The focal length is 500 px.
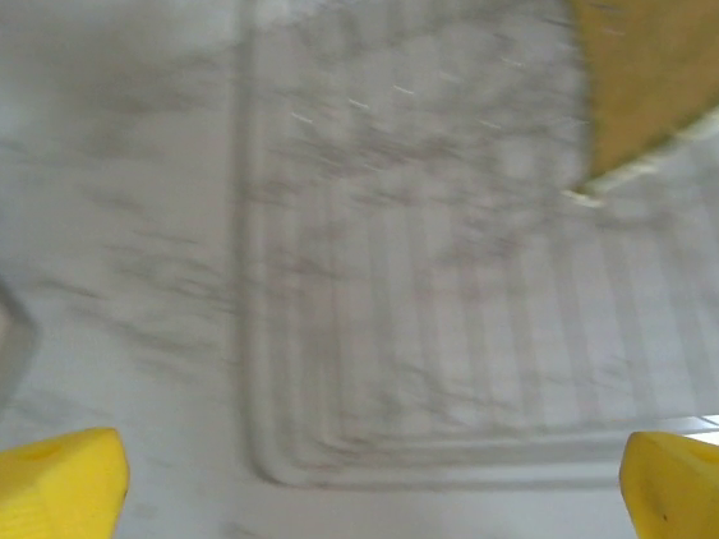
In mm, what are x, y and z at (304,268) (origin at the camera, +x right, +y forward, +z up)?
(-44, 409, 1)

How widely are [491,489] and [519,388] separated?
0.066 meters

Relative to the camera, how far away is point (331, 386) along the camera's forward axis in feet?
1.237

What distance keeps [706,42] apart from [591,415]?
212 millimetres

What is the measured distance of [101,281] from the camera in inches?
19.39

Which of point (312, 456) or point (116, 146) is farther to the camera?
point (116, 146)

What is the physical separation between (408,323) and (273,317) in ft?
0.372

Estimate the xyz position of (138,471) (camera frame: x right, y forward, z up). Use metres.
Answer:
(-0.185, 0.424, -0.170)

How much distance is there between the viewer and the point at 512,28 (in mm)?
388

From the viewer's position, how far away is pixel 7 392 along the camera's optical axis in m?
0.506

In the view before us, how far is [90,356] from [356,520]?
11.68 inches

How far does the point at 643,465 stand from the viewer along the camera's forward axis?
0.086m

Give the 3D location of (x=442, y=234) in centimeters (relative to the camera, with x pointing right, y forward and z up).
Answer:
(6.2, 37.1, 2.6)

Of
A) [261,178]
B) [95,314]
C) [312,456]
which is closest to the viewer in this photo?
[312,456]

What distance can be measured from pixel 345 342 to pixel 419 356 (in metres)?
0.059

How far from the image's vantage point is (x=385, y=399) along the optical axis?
1.179 feet

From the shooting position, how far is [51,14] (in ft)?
1.480

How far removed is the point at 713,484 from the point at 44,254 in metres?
0.605

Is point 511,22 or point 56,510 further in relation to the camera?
point 511,22

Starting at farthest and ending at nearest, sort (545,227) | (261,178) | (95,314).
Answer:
(95,314) > (261,178) > (545,227)

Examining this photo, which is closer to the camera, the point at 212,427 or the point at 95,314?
the point at 212,427

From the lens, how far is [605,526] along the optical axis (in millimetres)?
292

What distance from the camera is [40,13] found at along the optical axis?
44.9cm
